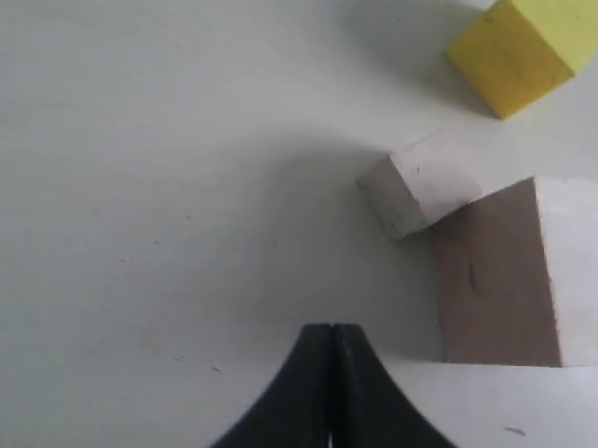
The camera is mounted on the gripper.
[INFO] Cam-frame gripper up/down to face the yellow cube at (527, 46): Up
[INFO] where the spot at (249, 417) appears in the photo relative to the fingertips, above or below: Below
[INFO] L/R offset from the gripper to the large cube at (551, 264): Right by 8.8 cm
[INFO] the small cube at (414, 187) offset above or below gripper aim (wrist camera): Up by 0.3 cm
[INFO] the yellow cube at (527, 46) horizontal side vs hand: Right
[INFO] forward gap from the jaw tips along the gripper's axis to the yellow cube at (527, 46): 19.8 cm
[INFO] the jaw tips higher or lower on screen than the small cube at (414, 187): Lower
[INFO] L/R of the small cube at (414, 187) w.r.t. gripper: Right
